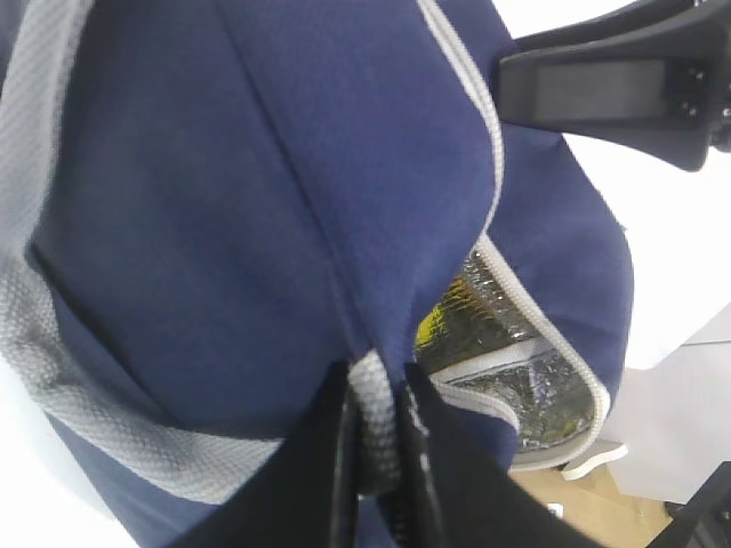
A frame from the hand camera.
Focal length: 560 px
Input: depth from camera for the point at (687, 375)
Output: 111.2 centimeters
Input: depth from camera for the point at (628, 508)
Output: 133.9 centimeters
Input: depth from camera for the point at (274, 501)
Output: 7.0 centimeters
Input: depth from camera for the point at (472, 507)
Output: 6.9 centimeters
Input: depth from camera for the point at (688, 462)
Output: 120.6 centimeters
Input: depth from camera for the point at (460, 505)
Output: 6.9 centimeters
